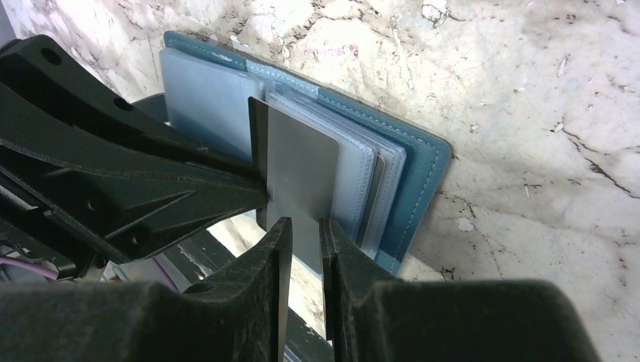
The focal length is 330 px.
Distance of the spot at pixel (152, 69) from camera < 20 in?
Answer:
yes
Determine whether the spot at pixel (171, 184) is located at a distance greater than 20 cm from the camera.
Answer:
no
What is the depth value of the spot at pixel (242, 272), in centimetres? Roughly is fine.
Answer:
8
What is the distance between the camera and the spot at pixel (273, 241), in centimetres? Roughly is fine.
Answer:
11
